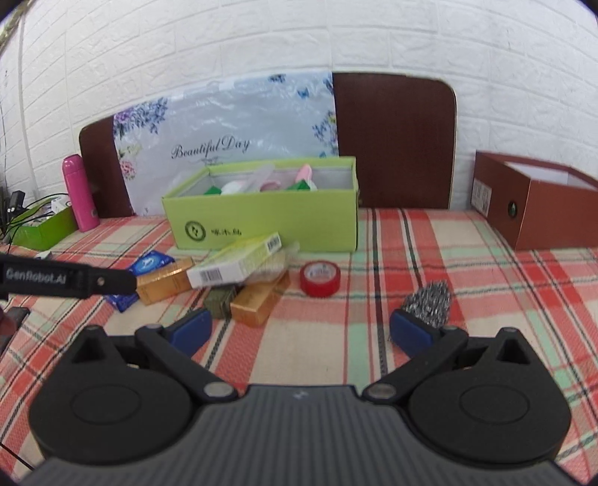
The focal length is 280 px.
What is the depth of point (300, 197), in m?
0.33
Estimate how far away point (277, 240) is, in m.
0.36
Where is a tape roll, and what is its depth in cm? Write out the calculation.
Location: (320, 279)
Opposite edges: (299, 279), (340, 279)
Span in the image = 340 - 299 = 41 px
True span ~ 4.5 cm
Depth = focal length * true span / span in the image = 280 * 4.5 / 41 = 30.7 cm
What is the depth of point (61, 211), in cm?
51.2
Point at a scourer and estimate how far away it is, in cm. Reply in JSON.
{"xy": [428, 303], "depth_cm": 22.3}
